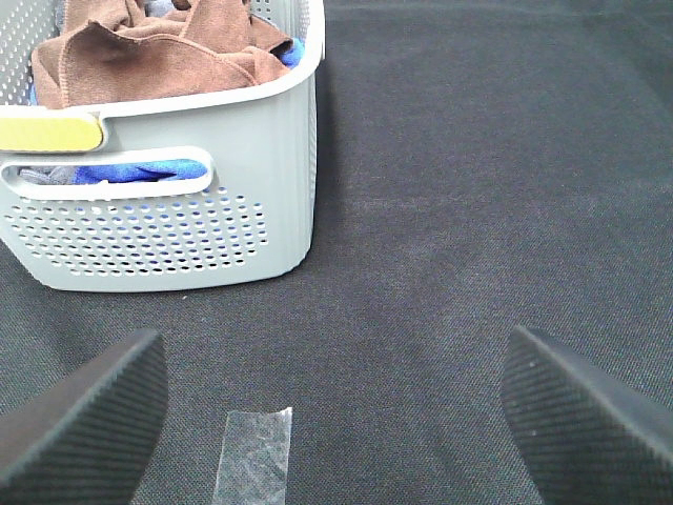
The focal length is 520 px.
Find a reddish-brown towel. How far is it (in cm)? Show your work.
Position in the image: (169, 47)
Endpoints: (31, 58), (281, 31)
Size in pixels = √((281 - 31)² + (58 - 31)²) = 251 px
Physical size ≈ 23.8 cm
Distance = focal length × physical size / size in pixels = 520 × 23.8 / 251 = 49.3 cm
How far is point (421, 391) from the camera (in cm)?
37.1
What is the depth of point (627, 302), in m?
0.416
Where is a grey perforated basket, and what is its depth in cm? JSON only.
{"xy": [243, 210], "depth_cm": 35.4}
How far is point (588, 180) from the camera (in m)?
0.506
